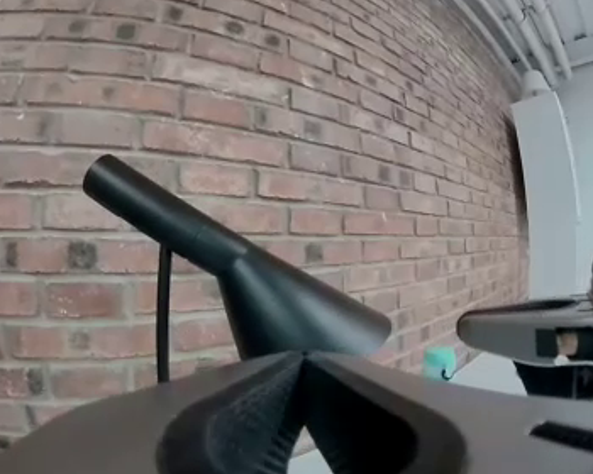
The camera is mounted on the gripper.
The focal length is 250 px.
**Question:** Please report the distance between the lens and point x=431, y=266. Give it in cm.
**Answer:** 66

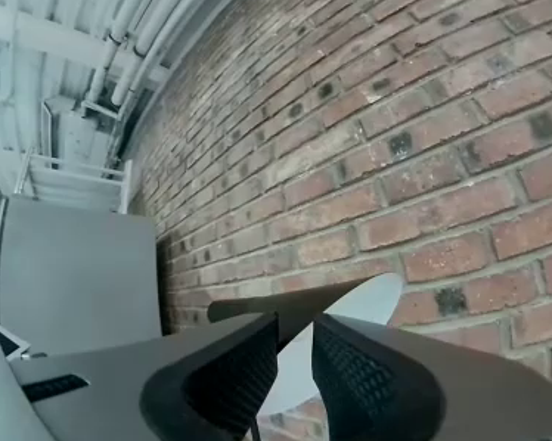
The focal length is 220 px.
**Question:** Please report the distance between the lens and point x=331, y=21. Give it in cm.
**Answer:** 40

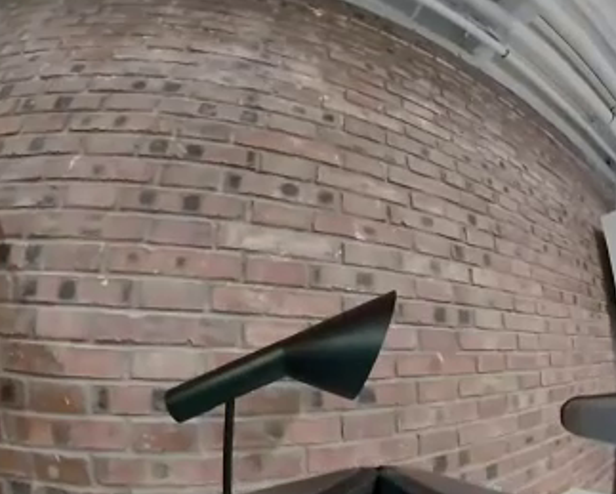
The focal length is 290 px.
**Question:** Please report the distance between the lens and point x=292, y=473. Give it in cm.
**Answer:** 40

